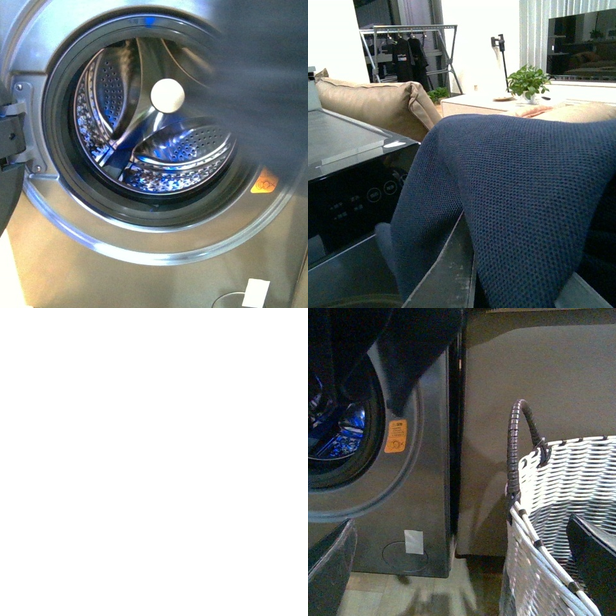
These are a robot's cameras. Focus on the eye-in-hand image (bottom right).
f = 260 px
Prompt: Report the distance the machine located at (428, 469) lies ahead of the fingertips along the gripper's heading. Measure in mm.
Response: around 336 mm

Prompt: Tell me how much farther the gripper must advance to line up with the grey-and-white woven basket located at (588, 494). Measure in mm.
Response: around 294 mm

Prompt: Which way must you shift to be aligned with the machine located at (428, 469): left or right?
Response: left

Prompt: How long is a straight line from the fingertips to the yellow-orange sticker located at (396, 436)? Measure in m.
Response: around 0.371 m

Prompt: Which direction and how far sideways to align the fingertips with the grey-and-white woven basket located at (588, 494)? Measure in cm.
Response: right 26.7 cm

